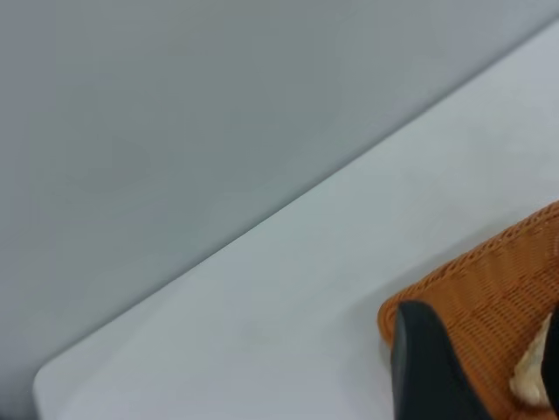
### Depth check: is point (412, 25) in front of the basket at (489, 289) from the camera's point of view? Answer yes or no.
no

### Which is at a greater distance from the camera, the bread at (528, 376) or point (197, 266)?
point (197, 266)

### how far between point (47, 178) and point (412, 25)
55.1 cm

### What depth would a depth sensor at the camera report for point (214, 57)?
66.0 cm

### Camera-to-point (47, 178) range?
64.9 cm

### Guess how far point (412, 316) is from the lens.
11.4 cm

